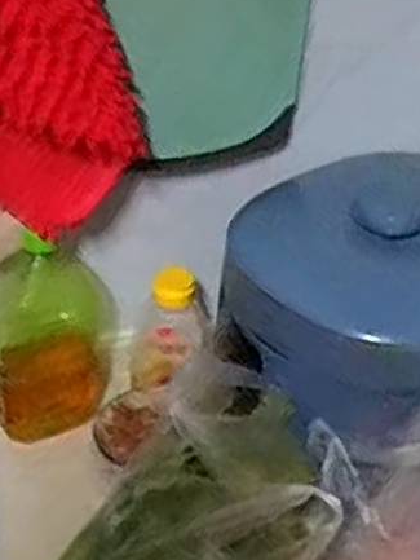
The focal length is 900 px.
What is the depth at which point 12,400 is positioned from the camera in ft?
2.94

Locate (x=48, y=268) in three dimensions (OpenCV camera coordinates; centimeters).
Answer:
(-14.3, -1.2, 82.7)

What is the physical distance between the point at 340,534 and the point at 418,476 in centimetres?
8.3

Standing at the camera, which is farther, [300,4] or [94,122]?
[300,4]

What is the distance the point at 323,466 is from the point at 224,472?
87 mm

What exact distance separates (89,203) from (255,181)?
175mm

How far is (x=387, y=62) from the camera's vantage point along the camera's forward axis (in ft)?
2.81

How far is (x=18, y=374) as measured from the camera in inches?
34.73

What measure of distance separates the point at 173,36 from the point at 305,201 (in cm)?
18.7

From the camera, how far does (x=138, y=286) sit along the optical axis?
895 millimetres

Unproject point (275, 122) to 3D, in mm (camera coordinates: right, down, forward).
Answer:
(62, -150, 844)

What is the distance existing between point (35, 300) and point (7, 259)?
0.151ft

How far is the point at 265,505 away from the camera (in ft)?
1.92

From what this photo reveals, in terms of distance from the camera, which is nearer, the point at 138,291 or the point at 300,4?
the point at 300,4

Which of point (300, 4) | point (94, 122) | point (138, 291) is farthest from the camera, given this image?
point (138, 291)

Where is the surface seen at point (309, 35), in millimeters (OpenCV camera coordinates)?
(92, -227, 810)

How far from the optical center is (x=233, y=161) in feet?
2.80

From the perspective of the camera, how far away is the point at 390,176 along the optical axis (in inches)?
31.86

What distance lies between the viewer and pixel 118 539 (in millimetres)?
675

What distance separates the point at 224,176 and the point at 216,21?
154 millimetres

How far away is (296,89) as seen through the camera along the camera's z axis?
835 millimetres

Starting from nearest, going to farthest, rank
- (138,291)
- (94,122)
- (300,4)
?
(94,122)
(300,4)
(138,291)
